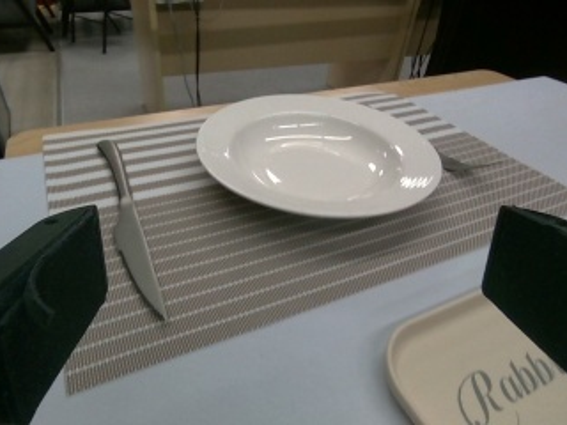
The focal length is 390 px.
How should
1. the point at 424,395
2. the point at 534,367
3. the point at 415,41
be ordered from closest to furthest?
the point at 424,395 < the point at 534,367 < the point at 415,41

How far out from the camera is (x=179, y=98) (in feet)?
6.89

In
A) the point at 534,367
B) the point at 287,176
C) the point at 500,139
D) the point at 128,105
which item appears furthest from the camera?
the point at 128,105

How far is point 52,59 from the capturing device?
247.9 cm

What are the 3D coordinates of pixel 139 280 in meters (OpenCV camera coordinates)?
(-0.094, 0.045, 0.244)

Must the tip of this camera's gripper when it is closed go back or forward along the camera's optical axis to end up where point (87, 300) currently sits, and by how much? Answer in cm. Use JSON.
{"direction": "back", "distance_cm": 3.7}

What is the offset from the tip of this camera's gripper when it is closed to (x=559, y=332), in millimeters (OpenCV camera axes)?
(54, 16, -33)

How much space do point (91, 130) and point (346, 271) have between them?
314 mm

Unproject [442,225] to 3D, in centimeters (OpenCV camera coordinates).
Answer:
(13.0, 1.1, 32.8)

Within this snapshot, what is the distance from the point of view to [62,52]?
8.525 ft

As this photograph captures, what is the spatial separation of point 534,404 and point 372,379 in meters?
0.08

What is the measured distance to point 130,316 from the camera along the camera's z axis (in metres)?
0.23

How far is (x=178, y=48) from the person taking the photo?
1401 mm

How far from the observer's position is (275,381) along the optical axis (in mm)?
206

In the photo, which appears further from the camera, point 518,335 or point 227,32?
point 227,32

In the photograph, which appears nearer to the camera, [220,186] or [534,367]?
[534,367]

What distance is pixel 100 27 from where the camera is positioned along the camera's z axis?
10.404 ft

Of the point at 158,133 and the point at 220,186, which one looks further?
the point at 158,133

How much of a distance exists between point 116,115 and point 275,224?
1.89 m

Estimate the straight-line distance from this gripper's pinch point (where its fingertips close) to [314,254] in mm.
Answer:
175

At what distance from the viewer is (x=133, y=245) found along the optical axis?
0.881ft

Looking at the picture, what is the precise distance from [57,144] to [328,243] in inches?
11.40

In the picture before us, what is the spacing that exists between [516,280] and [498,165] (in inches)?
14.78

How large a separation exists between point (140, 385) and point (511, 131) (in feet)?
1.62

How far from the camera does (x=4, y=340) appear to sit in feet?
0.17

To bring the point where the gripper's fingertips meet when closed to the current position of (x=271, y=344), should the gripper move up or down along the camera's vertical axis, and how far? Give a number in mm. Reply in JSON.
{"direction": "down", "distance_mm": 69}

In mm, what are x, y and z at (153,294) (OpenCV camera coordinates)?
(-82, 52, 236)
